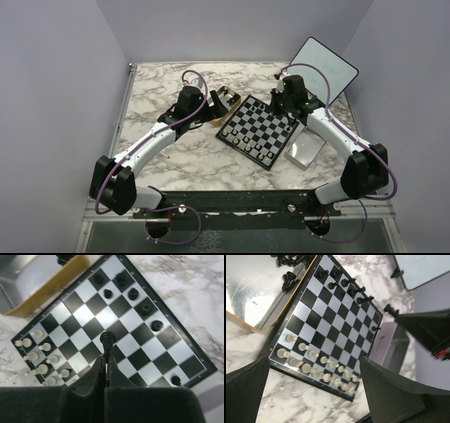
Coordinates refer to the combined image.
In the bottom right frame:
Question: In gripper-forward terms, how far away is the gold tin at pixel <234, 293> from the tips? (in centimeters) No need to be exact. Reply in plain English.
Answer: About 14 cm.

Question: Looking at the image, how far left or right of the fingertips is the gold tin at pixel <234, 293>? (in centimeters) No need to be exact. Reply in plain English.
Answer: Estimate: 13 cm left.

